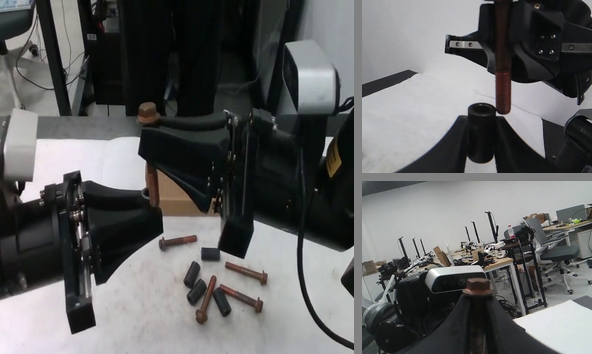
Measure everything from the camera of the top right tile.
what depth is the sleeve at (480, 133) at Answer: 10.2cm.
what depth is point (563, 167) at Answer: 45.8cm.
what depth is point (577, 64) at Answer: 14.6cm.
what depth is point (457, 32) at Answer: 72.1cm.
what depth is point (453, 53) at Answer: 18.1cm.
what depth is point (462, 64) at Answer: 77.5cm.
